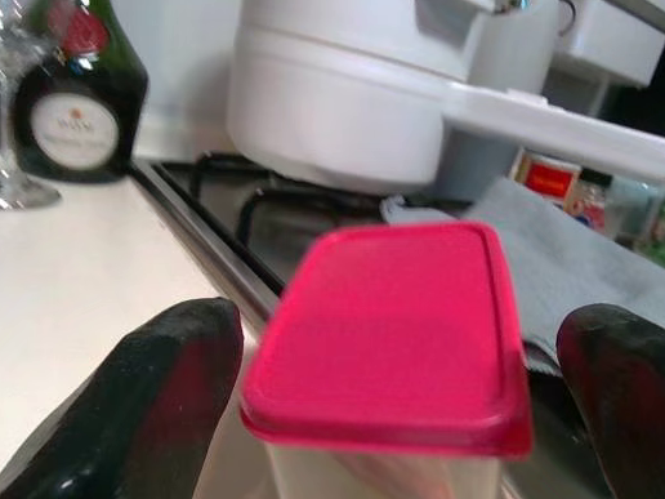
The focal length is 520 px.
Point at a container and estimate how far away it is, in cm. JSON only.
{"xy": [389, 390], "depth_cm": 11.2}
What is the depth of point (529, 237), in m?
0.34
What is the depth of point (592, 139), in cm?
36.6
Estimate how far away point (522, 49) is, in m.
0.53
